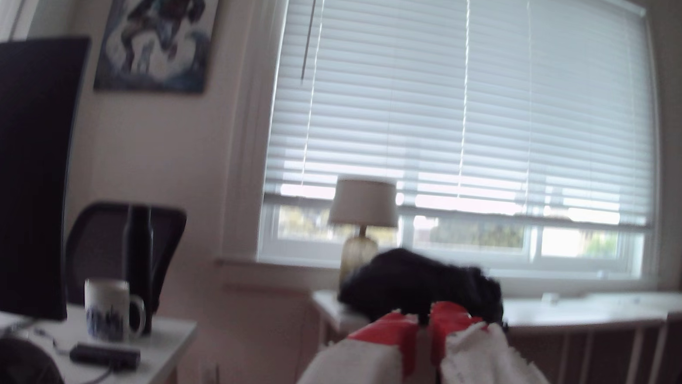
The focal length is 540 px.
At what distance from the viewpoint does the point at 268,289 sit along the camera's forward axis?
4.726ft

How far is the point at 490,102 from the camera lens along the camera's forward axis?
1582 millimetres

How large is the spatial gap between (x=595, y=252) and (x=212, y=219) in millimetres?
1210

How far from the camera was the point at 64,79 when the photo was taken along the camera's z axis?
0.493 metres

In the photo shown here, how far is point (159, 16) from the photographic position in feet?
4.678

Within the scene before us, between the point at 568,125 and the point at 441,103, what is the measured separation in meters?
0.449

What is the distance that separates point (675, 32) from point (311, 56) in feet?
4.922

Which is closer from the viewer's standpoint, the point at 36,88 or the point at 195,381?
the point at 36,88

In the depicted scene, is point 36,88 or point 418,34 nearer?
point 36,88

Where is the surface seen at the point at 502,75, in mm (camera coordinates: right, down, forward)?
(499, -370, 1595)

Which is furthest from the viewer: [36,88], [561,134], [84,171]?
[561,134]

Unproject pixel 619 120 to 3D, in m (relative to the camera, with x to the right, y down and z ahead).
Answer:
(0.967, -0.262, 1.657)

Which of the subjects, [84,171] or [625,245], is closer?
[84,171]

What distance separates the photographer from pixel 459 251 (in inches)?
60.74

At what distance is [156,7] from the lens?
142.5 cm

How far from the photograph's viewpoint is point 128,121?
1.402m

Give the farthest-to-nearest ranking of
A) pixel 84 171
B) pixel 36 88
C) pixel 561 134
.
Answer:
1. pixel 561 134
2. pixel 84 171
3. pixel 36 88

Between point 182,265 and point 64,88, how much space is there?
3.198 feet

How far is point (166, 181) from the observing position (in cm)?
141.2

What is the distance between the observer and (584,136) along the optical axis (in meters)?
1.628

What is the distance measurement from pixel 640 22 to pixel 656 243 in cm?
86.4

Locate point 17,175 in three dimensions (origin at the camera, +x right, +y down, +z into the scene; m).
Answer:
(-0.357, -0.022, 0.476)

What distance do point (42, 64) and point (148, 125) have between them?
95.1 cm
